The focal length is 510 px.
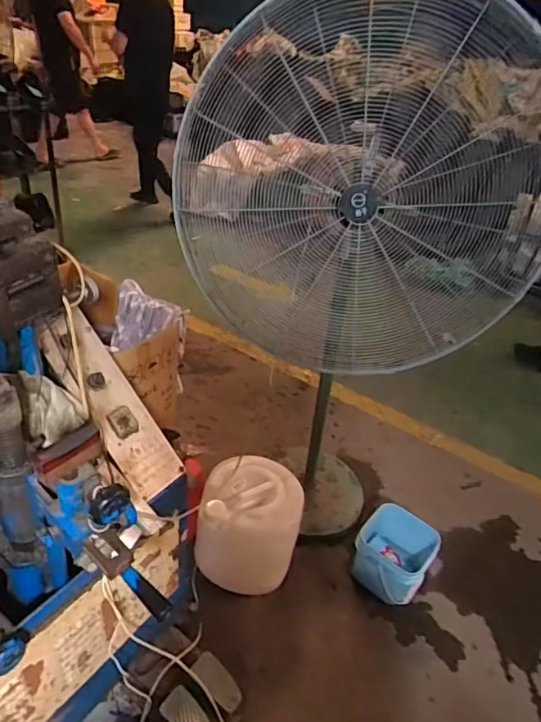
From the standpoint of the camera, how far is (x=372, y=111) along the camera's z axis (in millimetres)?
988

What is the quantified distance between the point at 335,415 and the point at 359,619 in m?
0.987

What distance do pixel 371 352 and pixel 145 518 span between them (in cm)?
60.9

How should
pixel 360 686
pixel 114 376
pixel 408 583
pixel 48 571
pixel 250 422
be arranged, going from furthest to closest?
pixel 250 422, pixel 408 583, pixel 360 686, pixel 114 376, pixel 48 571

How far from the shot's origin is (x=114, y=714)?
1272mm

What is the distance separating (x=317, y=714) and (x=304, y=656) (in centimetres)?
15.0

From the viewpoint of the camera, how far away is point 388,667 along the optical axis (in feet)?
4.905

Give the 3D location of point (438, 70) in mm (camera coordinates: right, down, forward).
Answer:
(279, -484, 875)

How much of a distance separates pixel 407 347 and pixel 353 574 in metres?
0.915

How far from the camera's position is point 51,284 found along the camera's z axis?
805 millimetres

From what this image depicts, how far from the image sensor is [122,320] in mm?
1499

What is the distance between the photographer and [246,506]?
1497 mm

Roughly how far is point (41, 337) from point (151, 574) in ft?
1.905

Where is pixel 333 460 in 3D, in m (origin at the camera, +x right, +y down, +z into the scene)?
(0.253, 0.403, 2.078)

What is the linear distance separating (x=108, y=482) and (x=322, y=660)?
986 millimetres

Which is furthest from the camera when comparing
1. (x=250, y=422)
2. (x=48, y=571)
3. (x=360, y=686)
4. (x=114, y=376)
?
(x=250, y=422)

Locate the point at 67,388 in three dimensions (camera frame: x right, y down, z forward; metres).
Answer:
(-0.408, 0.055, 0.998)

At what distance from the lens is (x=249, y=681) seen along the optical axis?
1471mm

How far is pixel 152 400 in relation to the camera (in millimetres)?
1511

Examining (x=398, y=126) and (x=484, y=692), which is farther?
(x=484, y=692)

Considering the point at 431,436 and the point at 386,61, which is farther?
the point at 431,436

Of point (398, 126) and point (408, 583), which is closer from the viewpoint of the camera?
point (398, 126)

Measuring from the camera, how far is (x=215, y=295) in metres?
1.188
